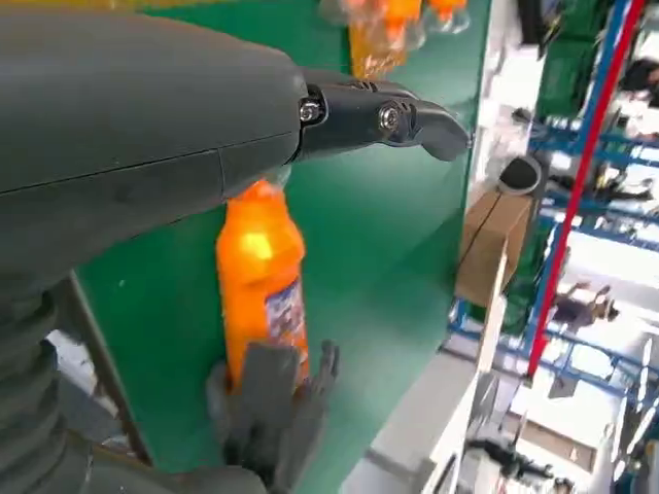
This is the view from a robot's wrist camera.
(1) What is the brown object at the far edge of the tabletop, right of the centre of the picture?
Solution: A cardboard box
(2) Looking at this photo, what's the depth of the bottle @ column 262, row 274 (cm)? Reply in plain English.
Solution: The distance between the lens and the bottle @ column 262, row 274 is 40.0 centimetres.
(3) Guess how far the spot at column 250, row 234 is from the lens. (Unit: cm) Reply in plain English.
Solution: Along the camera's viewing axis, the spot at column 250, row 234 is 39.6 centimetres out.
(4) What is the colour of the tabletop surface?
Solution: Green
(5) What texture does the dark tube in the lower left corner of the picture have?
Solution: Ridged
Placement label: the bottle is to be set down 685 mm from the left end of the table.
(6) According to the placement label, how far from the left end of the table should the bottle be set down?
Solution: 685 mm
